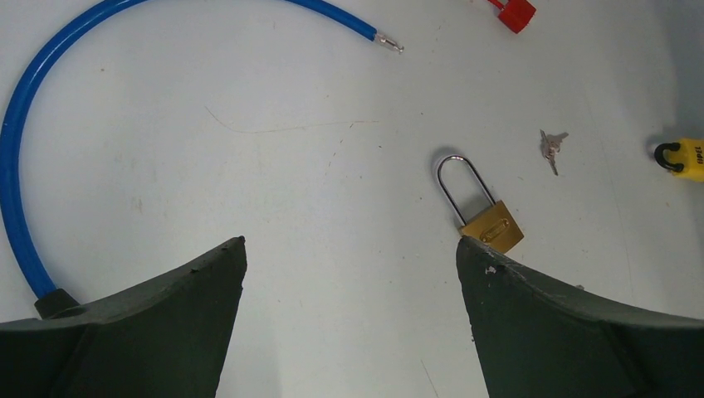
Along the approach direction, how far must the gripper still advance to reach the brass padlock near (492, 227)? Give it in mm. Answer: Approx. 125 millimetres.
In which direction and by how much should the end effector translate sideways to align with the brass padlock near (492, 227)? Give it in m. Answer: Right 0.139 metres.
